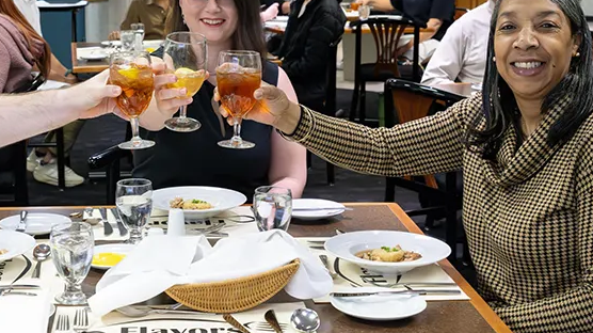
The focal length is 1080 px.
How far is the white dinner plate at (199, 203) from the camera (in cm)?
247.7
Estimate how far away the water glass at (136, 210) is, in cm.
217.4
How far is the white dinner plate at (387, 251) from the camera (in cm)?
214.1
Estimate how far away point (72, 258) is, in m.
1.846
